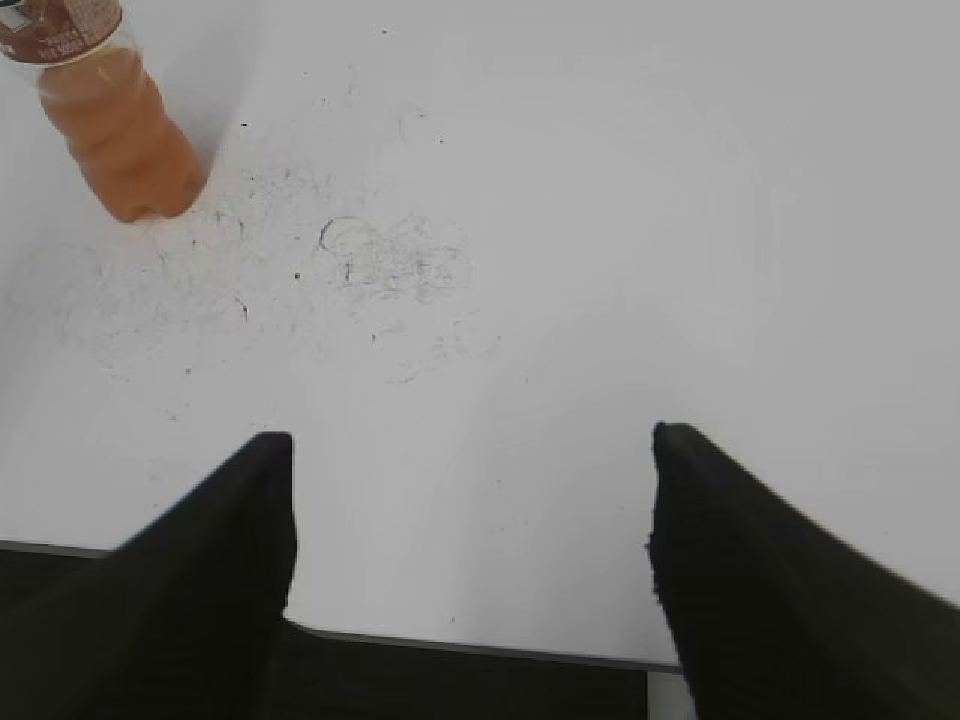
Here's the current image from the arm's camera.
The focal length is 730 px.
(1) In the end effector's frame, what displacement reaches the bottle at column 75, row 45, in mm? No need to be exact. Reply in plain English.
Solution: Measured from the fingertips in the gripper frame, the bottle lies 176 mm left, 52 mm up and 265 mm forward.
